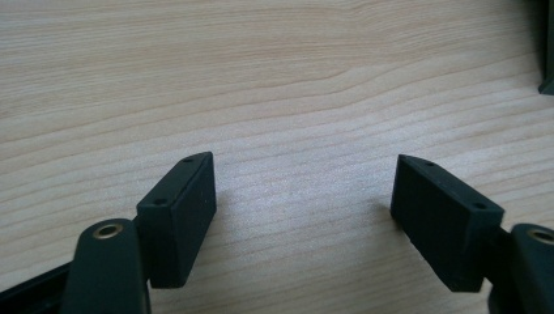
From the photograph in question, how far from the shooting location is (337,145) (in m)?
0.125

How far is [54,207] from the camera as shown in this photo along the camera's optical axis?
110mm

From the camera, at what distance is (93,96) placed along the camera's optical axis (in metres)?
0.136

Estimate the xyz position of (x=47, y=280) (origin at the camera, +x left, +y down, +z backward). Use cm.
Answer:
(4.9, 2.6, -6.0)

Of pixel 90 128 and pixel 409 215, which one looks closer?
pixel 409 215

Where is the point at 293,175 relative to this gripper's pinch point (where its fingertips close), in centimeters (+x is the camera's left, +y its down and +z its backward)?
(0.3, 0.0, -0.5)

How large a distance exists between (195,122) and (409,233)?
3.85 inches

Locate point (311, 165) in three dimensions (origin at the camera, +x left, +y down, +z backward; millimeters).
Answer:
(-15, 3, -120)

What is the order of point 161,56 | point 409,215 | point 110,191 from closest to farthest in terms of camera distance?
point 409,215
point 110,191
point 161,56

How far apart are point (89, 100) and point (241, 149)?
7.9cm

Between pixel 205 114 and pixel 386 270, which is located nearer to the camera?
pixel 386 270

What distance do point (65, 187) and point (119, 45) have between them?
8.2 cm

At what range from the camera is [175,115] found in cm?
13.1

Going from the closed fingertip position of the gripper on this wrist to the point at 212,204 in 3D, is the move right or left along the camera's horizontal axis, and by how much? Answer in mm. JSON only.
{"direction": "left", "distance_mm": 32}

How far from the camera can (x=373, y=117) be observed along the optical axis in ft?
0.433

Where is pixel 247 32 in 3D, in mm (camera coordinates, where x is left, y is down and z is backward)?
(17, -70, -158)

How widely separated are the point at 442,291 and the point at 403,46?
121 mm

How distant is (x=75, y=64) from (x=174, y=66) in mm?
52

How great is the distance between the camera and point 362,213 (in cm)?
11.1

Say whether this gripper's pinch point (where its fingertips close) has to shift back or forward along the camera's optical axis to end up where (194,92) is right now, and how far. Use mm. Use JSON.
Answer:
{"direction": "forward", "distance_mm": 25}

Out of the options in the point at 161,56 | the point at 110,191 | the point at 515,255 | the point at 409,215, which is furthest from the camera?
the point at 161,56

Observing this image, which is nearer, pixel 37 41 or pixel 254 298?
pixel 254 298

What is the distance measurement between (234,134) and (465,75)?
0.397 feet

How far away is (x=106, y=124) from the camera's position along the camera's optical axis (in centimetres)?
12.9

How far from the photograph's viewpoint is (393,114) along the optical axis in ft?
0.435

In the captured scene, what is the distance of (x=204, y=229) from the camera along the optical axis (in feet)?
0.275

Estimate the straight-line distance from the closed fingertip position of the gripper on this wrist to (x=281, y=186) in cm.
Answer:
0.9
